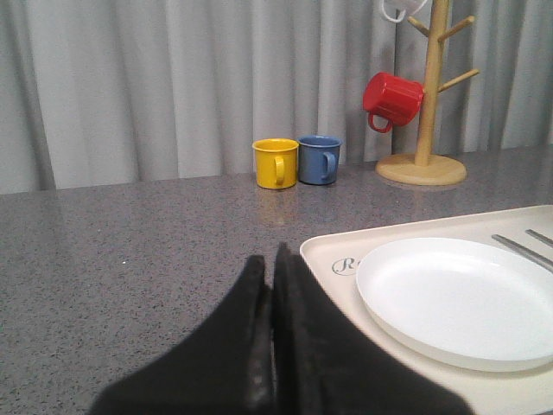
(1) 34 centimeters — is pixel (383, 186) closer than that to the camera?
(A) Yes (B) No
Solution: B
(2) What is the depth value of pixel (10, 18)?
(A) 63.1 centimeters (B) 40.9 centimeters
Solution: A
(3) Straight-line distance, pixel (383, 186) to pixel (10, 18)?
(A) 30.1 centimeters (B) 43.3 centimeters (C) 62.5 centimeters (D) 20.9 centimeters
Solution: C
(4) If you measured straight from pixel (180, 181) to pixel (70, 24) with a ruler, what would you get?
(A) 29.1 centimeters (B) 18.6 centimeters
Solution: A
